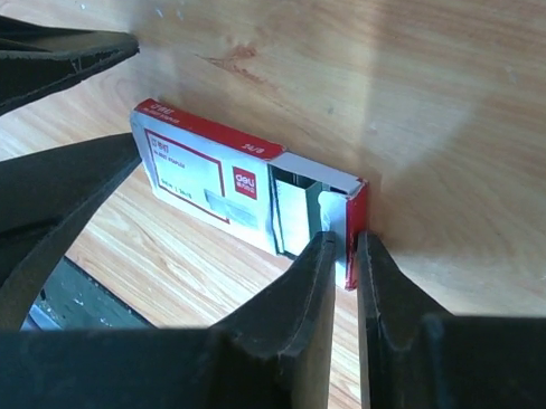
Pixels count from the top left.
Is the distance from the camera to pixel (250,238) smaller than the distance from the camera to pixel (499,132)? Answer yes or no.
no
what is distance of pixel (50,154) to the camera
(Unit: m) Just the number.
0.190
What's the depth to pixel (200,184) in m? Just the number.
0.179
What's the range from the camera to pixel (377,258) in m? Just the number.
0.114
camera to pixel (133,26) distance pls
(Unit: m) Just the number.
0.181
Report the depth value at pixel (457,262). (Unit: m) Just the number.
0.130
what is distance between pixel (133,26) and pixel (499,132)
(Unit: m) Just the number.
0.137
